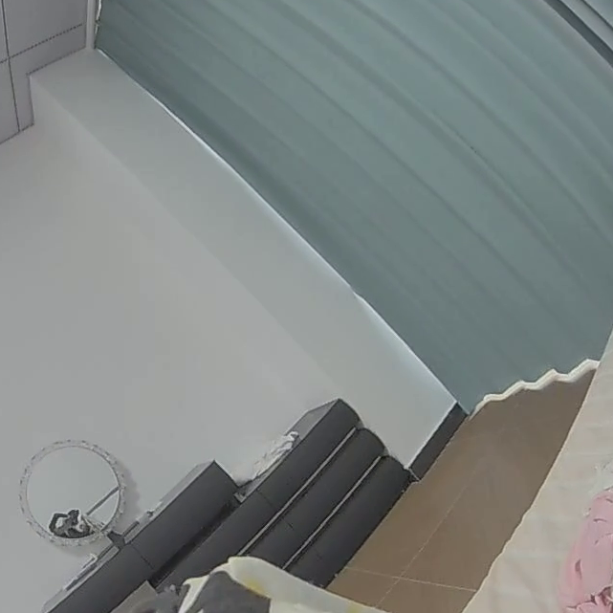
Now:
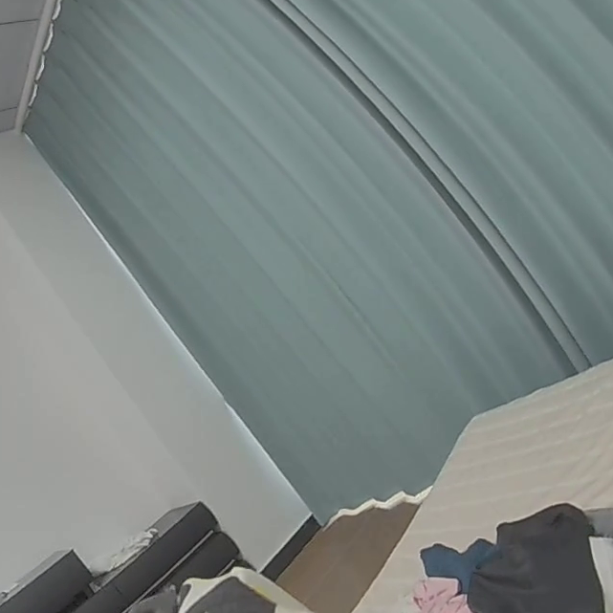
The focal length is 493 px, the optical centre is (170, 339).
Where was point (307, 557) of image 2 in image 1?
[452, 452]
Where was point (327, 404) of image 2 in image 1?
[466, 279]
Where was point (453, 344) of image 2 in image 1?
[603, 195]
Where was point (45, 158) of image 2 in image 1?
[124, 70]
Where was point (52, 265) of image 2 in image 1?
[152, 175]
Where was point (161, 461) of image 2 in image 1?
[294, 361]
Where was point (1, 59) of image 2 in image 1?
out of view
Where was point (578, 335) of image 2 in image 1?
out of view
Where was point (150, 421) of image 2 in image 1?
[278, 320]
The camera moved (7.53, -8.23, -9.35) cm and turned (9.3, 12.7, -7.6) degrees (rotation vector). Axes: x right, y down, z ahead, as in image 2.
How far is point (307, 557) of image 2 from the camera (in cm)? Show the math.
In image 1: (452, 452)
Lens distortion: too large to triangulate
Depth ~ 230.6 cm
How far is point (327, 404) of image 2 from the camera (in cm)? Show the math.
In image 1: (466, 279)
Lens distortion: too large to triangulate
Depth ~ 212.5 cm
